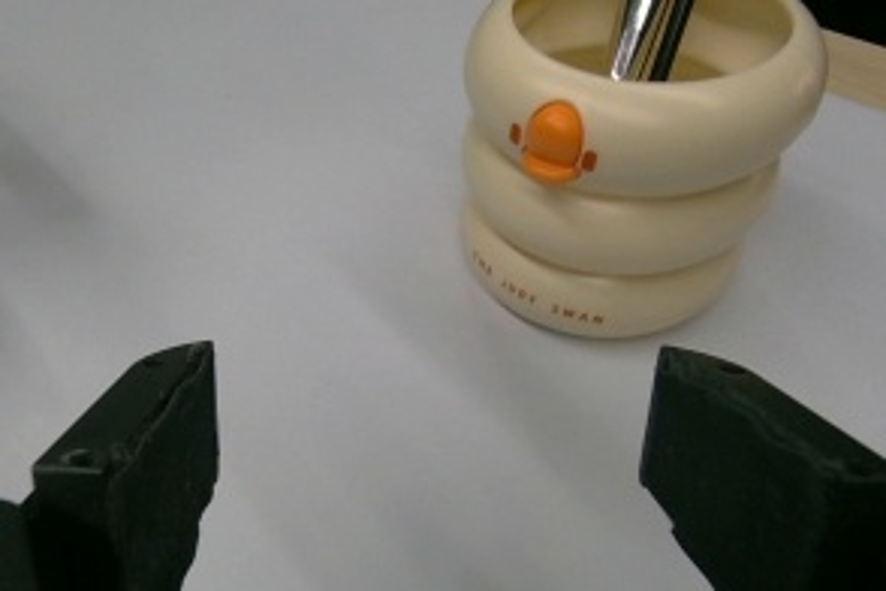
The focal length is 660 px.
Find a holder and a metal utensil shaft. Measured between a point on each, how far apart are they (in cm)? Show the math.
Holder: at (637, 155), depth ≈ 16.9 cm
Metal utensil shaft: at (652, 19), depth ≈ 20.3 cm
Offset in the image plane ≈ 5.5 cm
Depth offset = 20.3 - 16.9 = 3.4 cm
Total distance = √(offset in the image plane² + depth offset²) = √(5.5² + 3.4²) = 6.5 cm
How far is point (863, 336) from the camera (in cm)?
22.4
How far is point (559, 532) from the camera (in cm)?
19.5
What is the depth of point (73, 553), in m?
0.068
